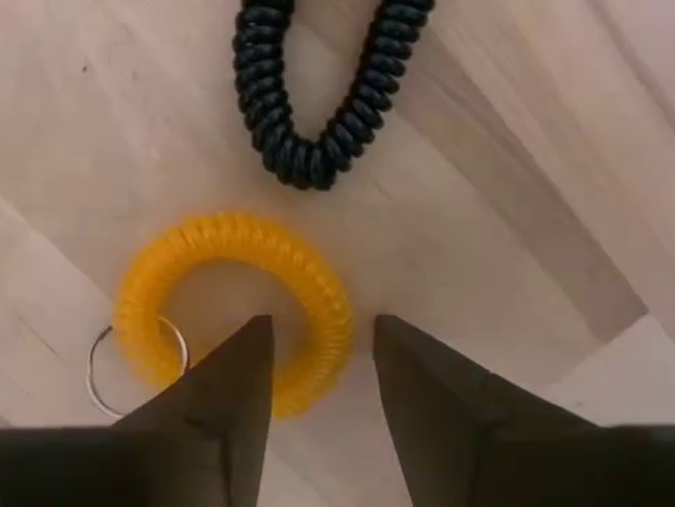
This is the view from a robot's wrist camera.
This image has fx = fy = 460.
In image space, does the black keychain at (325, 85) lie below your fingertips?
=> No.
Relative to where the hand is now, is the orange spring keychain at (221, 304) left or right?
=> left
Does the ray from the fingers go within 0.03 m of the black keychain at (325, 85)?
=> No.
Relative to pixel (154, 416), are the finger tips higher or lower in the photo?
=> Higher.
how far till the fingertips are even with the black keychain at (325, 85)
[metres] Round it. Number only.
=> 0.02
